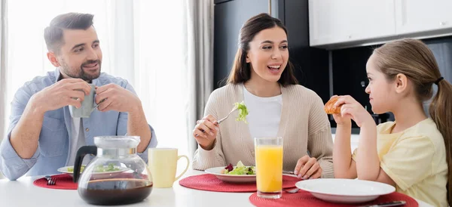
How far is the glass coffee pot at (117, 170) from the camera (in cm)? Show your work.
Endpoints: (73, 173), (150, 173)
Actual size ≈ 17.8 cm
Apparent size = 150 - 73 = 77 px
Focal length ≈ 420 px
Depth = focal length × actual size / apparent size = 420 × 17.8 / 77 = 97.1 cm
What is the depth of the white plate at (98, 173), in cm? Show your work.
Endpoints: (57, 170), (126, 172)
Actual size ≈ 15.7 cm
Apparent size = √((126 - 57)² + (172 - 170)²) = 69 px
Depth = focal length × actual size / apparent size = 420 × 15.7 / 69 = 95.6 cm
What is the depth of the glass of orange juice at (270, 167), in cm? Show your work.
Endpoints: (269, 137), (269, 198)
Actual size ≈ 14.6 cm
Apparent size = 198 - 137 = 61 px
Depth = focal length × actual size / apparent size = 420 × 14.6 / 61 = 100.5 cm
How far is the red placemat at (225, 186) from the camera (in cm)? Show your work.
Endpoints: (179, 182), (295, 184)
Actual size ≈ 32.3 cm
Apparent size = √((295 - 179)² + (184 - 182)²) = 116 px
Depth = focal length × actual size / apparent size = 420 × 32.3 / 116 = 116.9 cm
